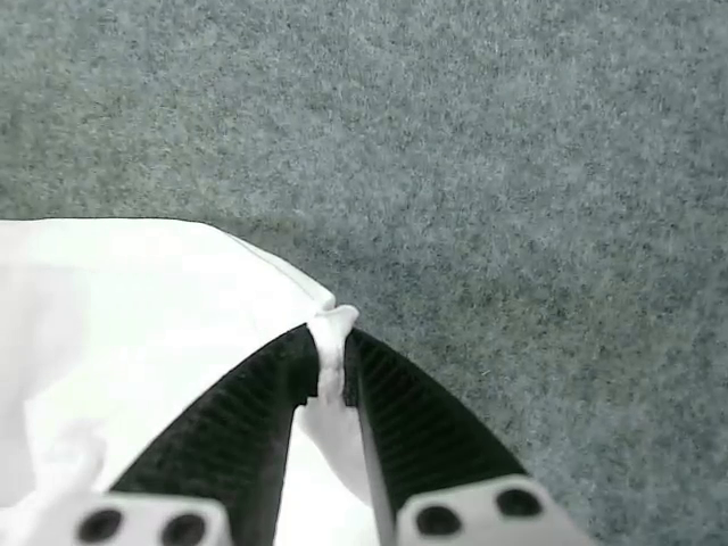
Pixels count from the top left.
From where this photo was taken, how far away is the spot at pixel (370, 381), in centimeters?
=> I'd say 11 centimeters.
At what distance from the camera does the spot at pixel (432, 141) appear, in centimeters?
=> Roughly 19 centimeters from the viewpoint.
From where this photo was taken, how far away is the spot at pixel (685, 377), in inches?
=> The depth is 7 inches.
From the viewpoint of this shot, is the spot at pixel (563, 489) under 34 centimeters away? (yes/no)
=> Yes
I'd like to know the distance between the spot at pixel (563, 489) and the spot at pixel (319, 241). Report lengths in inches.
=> Straight line: 5 inches.
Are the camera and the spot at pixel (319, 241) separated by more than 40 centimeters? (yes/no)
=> No
